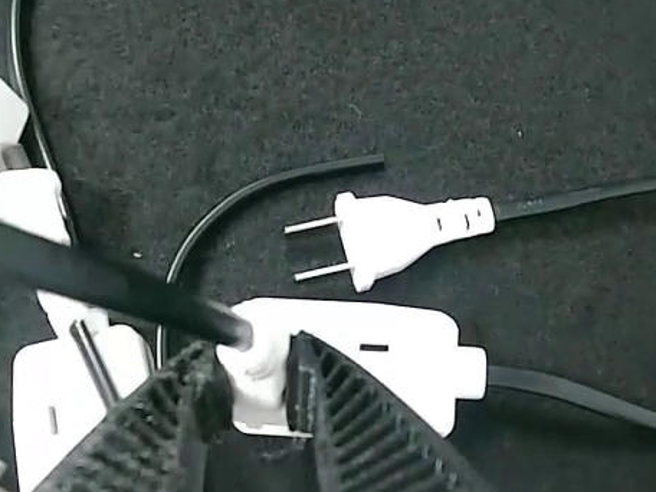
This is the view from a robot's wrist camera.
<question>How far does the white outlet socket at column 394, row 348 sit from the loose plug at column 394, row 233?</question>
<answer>3.6cm</answer>
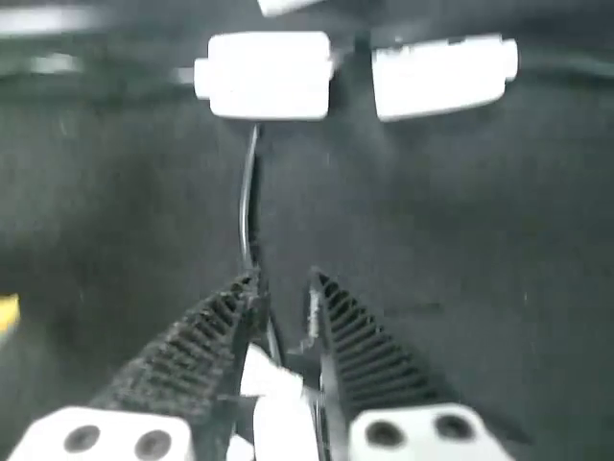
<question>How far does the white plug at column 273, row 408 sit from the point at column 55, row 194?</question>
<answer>14.6cm</answer>
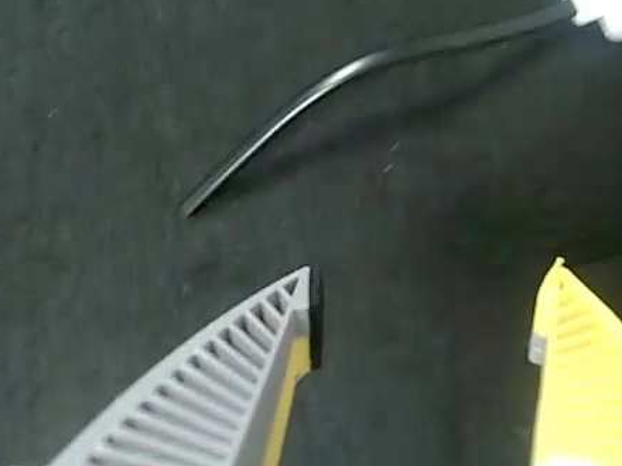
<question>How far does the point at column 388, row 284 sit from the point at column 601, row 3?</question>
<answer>9.7cm</answer>
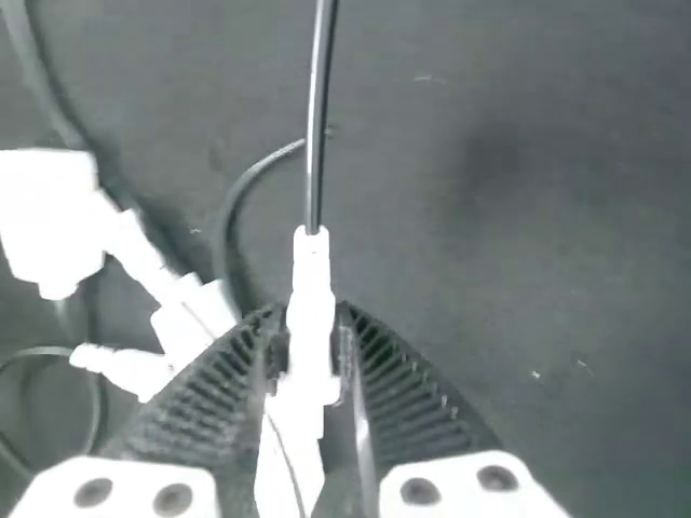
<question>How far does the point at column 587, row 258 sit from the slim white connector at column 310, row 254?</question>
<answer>12.9cm</answer>
